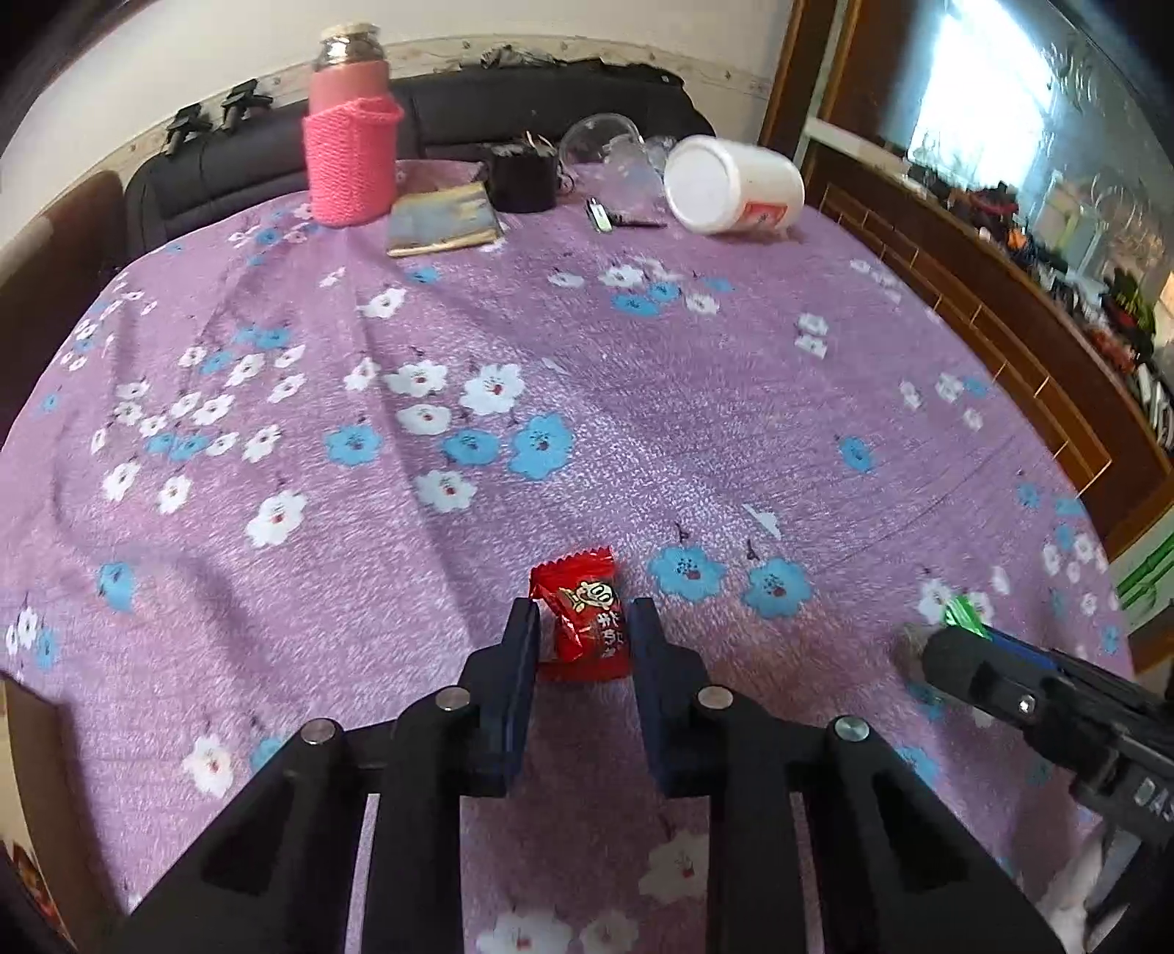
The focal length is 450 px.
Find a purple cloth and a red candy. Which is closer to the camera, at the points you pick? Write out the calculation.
Purple cloth: at (450, 422), depth: about 17.2 cm
Red candy: at (577, 588), depth: about 12.9 cm
Depths: 12.9 < 17.2
Answer: red candy
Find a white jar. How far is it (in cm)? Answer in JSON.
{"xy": [719, 183], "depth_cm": 27.9}
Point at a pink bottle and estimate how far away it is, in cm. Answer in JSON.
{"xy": [348, 137], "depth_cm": 22.8}
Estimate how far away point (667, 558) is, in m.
0.152
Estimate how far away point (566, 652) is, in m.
0.122
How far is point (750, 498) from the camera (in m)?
0.174
